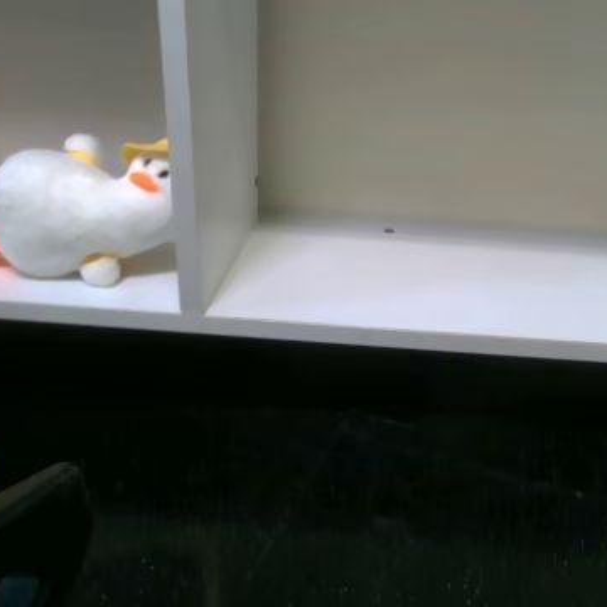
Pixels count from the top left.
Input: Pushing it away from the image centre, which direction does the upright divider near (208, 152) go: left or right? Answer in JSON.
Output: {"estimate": "left"}
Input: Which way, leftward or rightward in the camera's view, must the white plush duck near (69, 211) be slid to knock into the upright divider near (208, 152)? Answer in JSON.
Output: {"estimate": "rightward"}
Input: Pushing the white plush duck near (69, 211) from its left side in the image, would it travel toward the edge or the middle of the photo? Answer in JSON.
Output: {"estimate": "the middle"}
